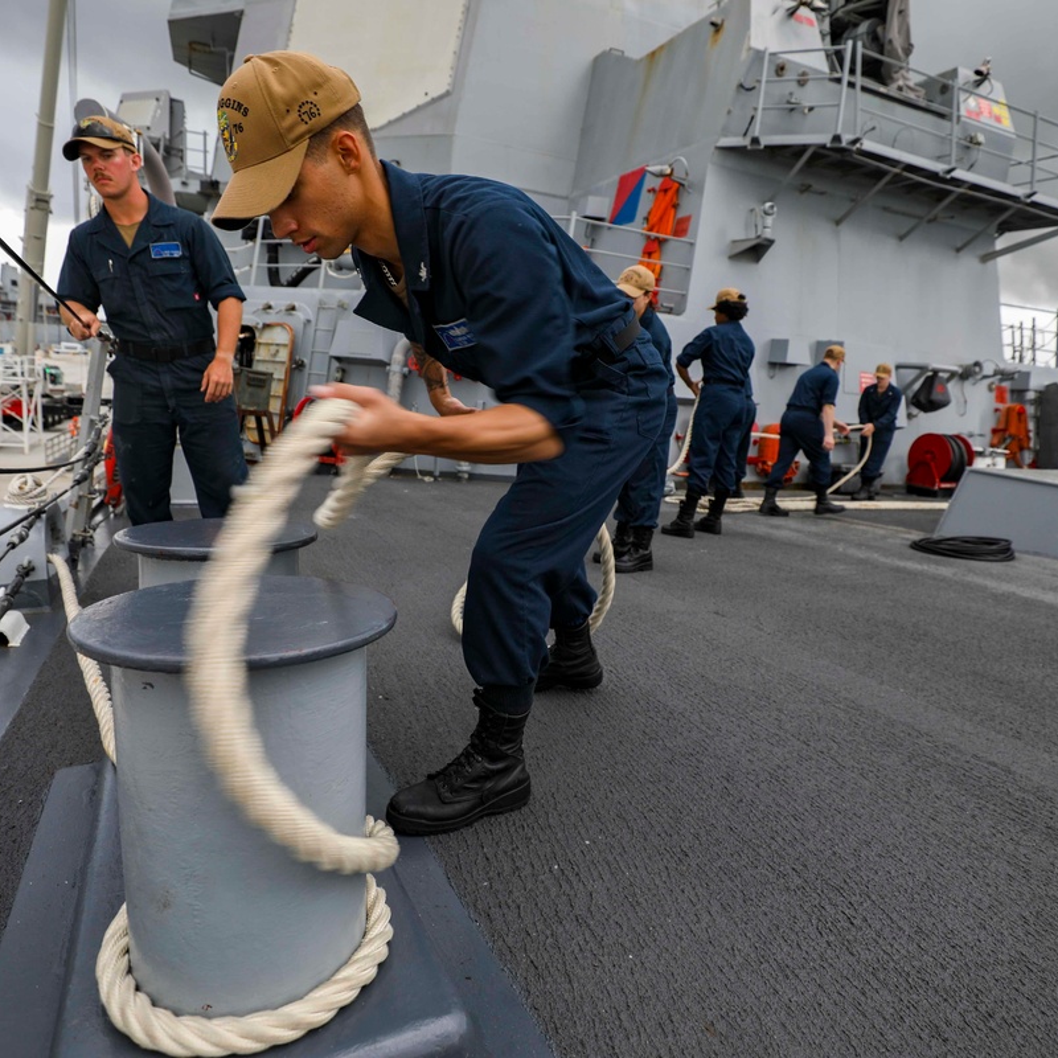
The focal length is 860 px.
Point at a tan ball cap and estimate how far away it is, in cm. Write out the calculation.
Pixel: (274, 127)
Edge pixels: (222, 228), (310, 56)
Size in the image = √((310 - 222)² + (228 - 56)²) = 193 px
Physical size ≈ 26.8 cm
Distance from the camera = focal length · physical size / size in the image = 860 · 26.8 / 193 = 119.4 cm
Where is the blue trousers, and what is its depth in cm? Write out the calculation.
Pixel: (557, 530)
Edge pixels: (480, 687), (647, 343)
Size in the image = √((647 - 480)² + (687 - 343)²) = 382 px
Physical size ≈ 68.5 cm
Distance from the camera = focal length · physical size / size in the image = 860 · 68.5 / 382 = 154.2 cm
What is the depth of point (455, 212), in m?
1.290
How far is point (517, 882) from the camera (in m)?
1.420
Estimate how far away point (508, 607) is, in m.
1.519
